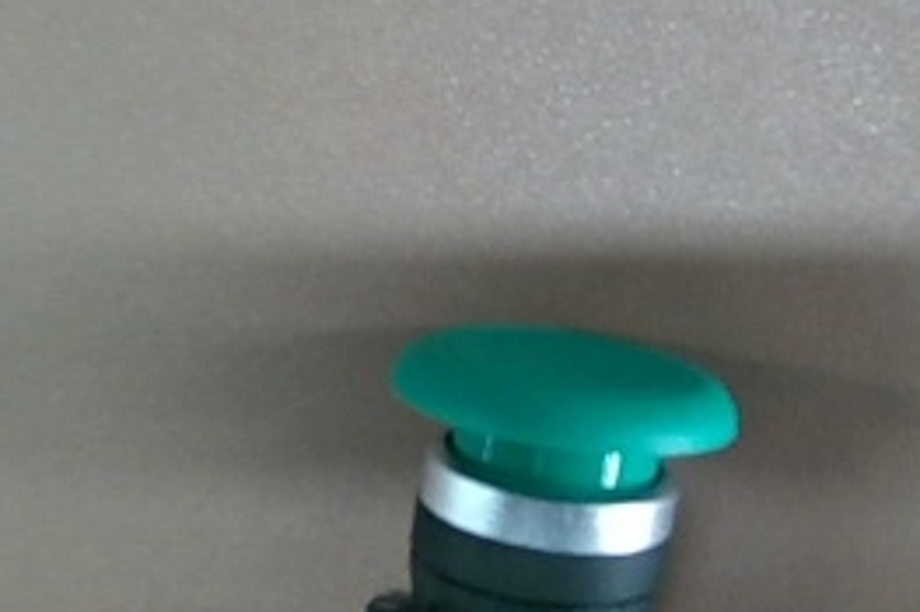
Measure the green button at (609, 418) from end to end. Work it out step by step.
Actual size ≈ 3.7 cm
Edges: (402, 397), (736, 431)
Size in the image = sqrt((736 - 402)^2 + (431 - 397)^2) = 336 px
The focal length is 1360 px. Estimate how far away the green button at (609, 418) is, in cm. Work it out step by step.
Distance = focal length * actual size / size in the image = 1360 * 3.7 / 336 = 15.0 cm
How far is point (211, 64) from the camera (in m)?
0.17
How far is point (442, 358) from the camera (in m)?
0.15
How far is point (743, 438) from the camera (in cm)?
17.1
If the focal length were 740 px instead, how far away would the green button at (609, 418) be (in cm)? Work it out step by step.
Distance = focal length * actual size / size in the image = 740 * 3.7 / 336 = 8.1 cm
